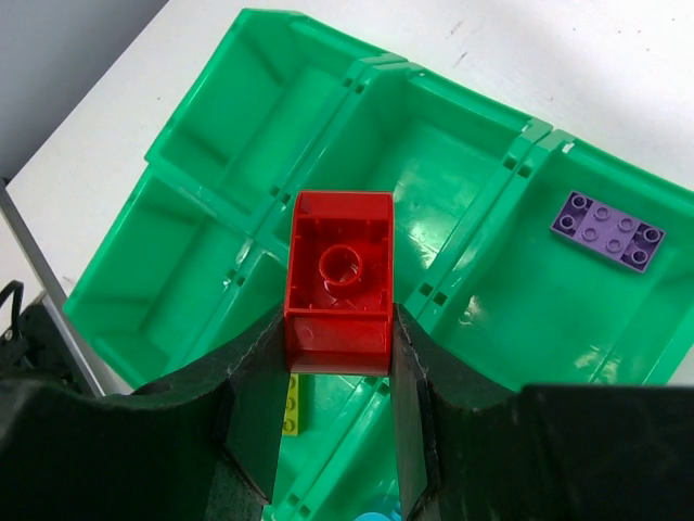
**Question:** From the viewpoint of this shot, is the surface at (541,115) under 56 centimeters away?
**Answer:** Yes

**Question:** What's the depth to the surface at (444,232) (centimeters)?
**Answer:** 33.0 centimeters

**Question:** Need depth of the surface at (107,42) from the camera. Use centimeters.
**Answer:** 48.7 centimeters

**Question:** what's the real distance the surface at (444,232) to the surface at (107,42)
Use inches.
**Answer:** 17.8 inches

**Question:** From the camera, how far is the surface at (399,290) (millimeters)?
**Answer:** 331 millimeters

